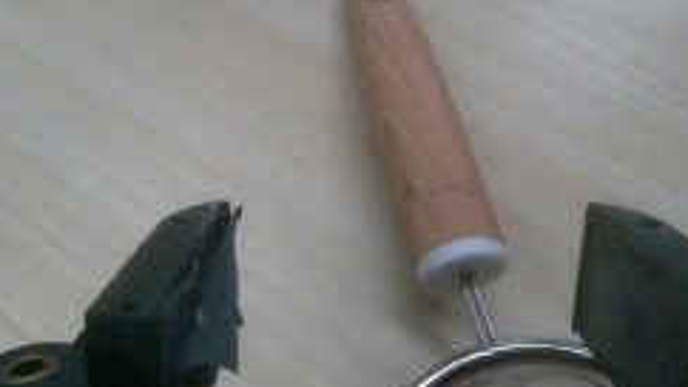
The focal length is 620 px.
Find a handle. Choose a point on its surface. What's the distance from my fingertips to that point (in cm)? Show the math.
Where the fingertips would meet: pixel (397, 237), depth ≈ 11.2 cm
Handle: pixel (444, 209), depth ≈ 13.2 cm
Ahead = object depth − fingertip depth = 13.2 − 11.2 = 2.0 cm
Right of the fingertips ≈ 1.2 cm
Down from the fingertips ≈ -0.5 cm
Distance = √(ahead² + right² + down²) = √(2.0² + 1.2² + (-0.5)²) = 2.4 cm
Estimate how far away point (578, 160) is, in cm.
17.7
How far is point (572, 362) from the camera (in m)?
0.124
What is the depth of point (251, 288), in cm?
15.4
